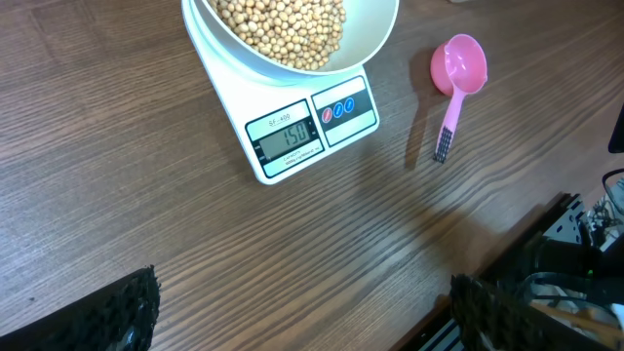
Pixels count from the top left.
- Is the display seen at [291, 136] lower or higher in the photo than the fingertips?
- Higher.
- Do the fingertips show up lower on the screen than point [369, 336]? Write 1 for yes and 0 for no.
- 0.
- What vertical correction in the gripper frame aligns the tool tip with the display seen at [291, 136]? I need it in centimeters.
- 2.7 cm down.
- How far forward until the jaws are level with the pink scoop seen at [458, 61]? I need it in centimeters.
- 36.2 cm.
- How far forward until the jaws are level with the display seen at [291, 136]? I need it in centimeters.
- 21.6 cm.
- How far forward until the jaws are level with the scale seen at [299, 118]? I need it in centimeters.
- 22.6 cm.
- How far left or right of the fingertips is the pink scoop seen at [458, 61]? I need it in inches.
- 7.4 in to the right.
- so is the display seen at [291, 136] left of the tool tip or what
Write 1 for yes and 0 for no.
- 1
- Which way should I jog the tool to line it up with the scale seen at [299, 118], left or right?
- Left.
